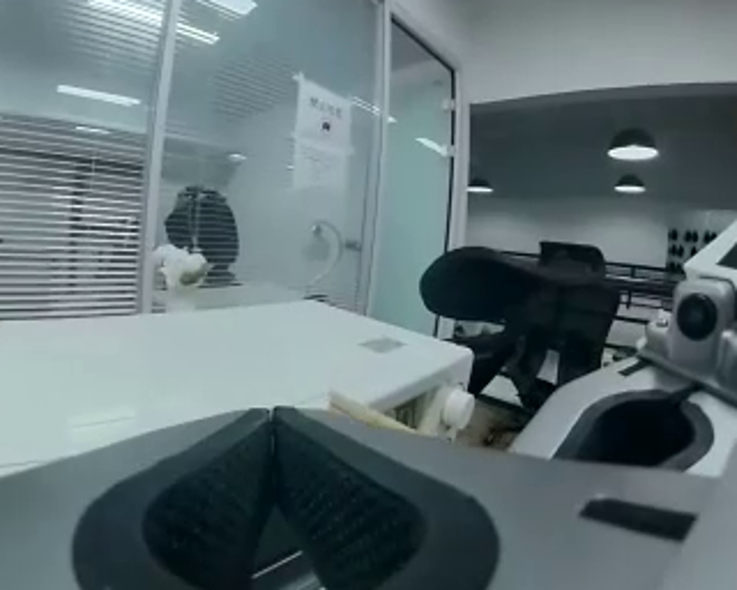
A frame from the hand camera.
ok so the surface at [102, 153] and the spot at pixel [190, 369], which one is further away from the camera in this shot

the surface at [102, 153]

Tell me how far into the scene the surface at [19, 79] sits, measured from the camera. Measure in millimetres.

446 mm

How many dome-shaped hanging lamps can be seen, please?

Three hanging lamps

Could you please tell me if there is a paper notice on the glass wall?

Yes, a white paper notice is posted on the glass.

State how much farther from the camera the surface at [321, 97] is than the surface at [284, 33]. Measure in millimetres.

204 mm

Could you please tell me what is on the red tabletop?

The tabletop is actually white, not red, and it has a small grey rectangle on its surface.

